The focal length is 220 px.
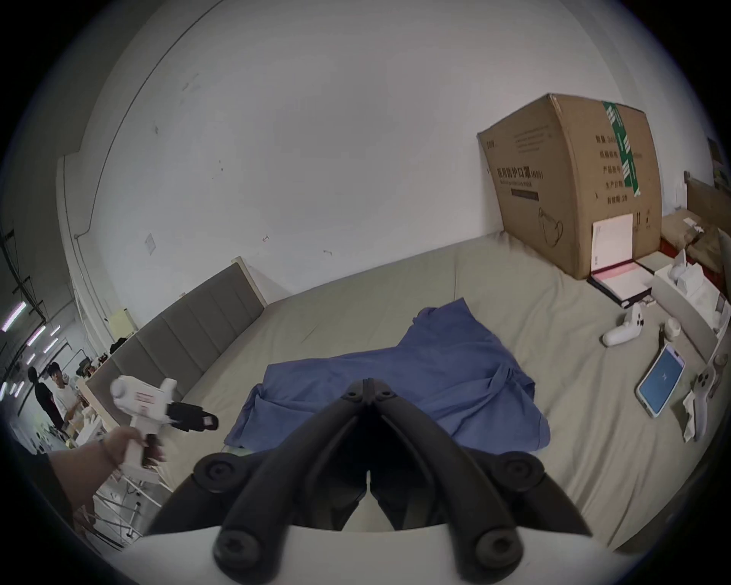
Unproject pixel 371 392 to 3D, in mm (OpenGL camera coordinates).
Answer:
(3, -46, -93)

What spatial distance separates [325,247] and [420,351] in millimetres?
853

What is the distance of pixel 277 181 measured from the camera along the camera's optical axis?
1005 mm

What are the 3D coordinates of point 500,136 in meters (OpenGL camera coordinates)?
(0.508, 0.586, -0.568)

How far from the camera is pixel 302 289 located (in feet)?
4.25

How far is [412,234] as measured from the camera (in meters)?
1.04

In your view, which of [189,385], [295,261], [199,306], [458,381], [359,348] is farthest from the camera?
[295,261]

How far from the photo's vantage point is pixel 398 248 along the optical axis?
1084 millimetres

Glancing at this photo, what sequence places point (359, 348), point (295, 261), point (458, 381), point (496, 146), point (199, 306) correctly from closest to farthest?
1. point (458, 381)
2. point (359, 348)
3. point (496, 146)
4. point (199, 306)
5. point (295, 261)

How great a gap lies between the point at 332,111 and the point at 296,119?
7.70 inches

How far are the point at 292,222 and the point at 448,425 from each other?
3.762 ft

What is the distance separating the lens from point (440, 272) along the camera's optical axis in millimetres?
777

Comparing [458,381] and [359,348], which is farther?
[359,348]

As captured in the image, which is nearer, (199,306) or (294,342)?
(294,342)

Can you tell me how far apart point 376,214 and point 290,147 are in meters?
0.58

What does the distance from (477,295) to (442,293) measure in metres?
0.12

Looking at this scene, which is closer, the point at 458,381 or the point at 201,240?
the point at 458,381

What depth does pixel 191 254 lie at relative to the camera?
1324 mm

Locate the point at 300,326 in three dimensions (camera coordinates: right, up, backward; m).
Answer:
(-0.261, -0.136, -0.838)

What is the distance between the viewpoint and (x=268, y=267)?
4.154 feet

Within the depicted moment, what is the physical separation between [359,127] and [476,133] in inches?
21.90

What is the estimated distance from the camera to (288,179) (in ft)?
3.26

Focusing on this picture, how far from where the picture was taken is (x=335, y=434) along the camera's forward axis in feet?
0.21
